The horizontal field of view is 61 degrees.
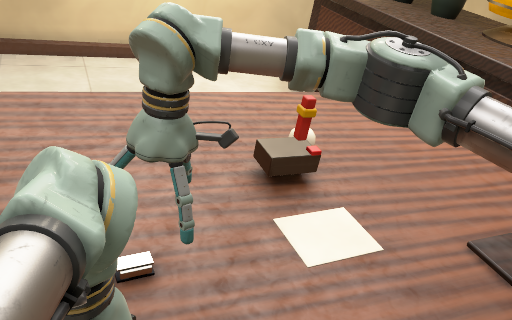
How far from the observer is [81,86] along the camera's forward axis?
3318mm

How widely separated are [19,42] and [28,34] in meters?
0.16

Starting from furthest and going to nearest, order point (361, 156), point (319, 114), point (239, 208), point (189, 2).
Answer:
point (189, 2), point (319, 114), point (361, 156), point (239, 208)

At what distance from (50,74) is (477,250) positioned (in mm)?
3368

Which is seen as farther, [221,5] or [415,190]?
[221,5]

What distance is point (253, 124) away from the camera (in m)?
1.25

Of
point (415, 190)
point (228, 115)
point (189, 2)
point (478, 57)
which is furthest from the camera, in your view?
point (189, 2)

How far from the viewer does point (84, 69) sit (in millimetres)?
3614

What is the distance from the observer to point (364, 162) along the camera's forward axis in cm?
116.9

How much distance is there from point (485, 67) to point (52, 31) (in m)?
3.40

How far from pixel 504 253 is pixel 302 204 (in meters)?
0.42

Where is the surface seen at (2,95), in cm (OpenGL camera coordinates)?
(-66.7, 17.0, -114.4)

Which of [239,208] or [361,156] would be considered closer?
[239,208]

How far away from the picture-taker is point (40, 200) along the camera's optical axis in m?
0.25

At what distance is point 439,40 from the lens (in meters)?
2.51

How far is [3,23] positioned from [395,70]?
3997mm

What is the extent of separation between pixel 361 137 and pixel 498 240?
487mm

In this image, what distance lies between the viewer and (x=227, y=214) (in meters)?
0.87

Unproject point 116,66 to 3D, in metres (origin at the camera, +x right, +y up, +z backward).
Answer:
(-1.217, 0.816, -3.794)

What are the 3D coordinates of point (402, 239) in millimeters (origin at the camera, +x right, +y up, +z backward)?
(304, -165, -902)

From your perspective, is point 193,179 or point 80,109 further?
point 80,109

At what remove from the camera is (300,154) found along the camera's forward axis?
3.233ft

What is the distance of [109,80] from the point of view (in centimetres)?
350.7
